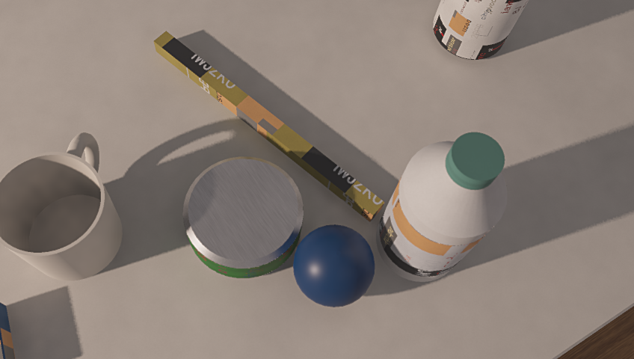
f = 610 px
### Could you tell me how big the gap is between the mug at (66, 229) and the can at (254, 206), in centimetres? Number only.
4.6

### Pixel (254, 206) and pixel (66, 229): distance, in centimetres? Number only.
13.9

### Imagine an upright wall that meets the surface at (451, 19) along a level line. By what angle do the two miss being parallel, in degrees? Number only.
0

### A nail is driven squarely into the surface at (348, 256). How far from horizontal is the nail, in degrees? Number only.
77

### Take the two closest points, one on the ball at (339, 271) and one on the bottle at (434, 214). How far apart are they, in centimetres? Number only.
1.3

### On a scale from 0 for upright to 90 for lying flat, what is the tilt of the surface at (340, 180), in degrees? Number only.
90

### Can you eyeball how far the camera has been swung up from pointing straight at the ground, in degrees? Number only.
25

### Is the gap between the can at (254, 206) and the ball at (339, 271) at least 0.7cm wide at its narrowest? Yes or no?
No

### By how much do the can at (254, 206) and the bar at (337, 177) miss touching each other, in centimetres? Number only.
2.3

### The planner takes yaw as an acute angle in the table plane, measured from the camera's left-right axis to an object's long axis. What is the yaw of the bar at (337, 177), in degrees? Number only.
40

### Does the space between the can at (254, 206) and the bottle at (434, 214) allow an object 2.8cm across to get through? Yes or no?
Yes

